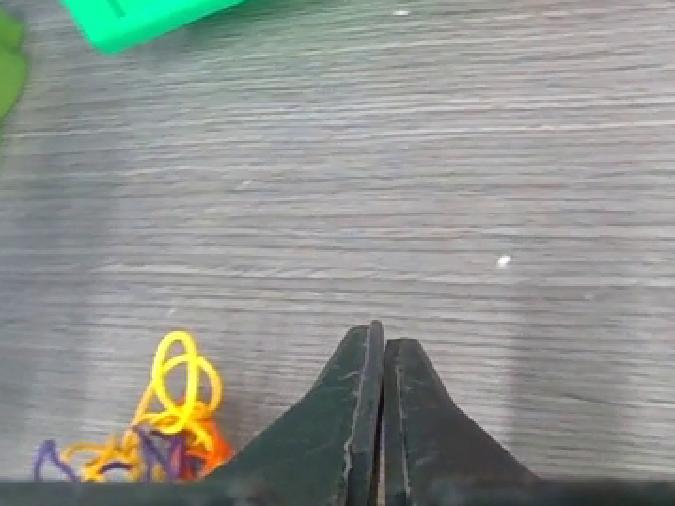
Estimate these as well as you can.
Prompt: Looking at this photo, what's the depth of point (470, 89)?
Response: ~247 mm.

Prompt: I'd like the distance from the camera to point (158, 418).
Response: ~252 mm.

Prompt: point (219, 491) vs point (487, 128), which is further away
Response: Point (487, 128).

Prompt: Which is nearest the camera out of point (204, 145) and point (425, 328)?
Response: Point (425, 328).

